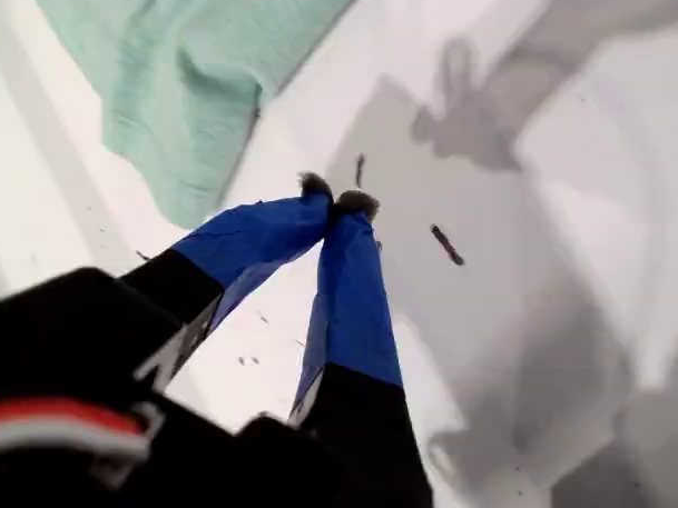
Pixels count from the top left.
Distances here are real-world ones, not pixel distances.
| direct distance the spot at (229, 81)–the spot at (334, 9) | 6 centimetres |
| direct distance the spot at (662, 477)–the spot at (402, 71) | 14 centimetres |
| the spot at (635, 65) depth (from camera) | 13 centimetres |
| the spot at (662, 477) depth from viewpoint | 15 centimetres |
